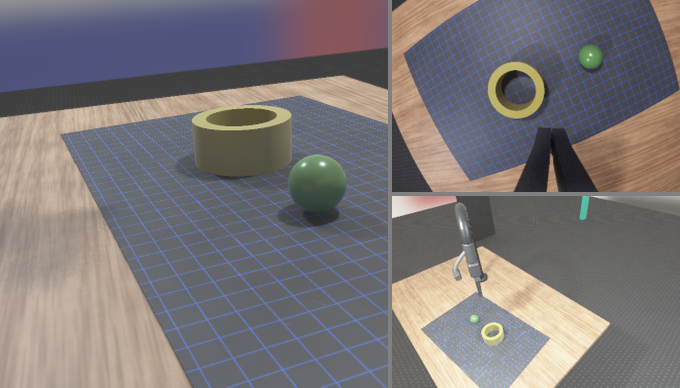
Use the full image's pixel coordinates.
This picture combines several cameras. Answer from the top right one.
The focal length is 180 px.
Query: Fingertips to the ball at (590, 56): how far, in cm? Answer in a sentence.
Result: Measured at the fingertips, my distance to the ball at (590, 56) is 22.1 cm.
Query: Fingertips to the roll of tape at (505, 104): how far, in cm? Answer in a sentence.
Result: Measured at the fingertips, my distance to the roll of tape at (505, 104) is 23.4 cm.
